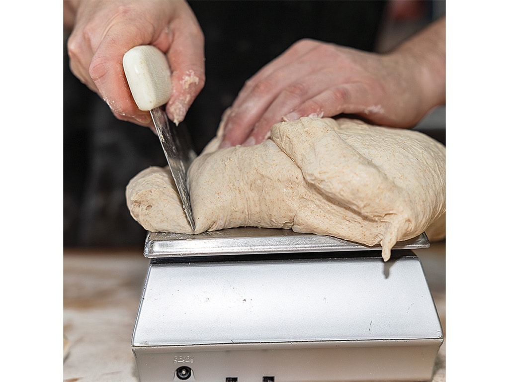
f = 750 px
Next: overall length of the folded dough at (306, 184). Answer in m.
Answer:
Probably 0.260 m.
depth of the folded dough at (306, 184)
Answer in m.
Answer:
0.607 m from the camera.
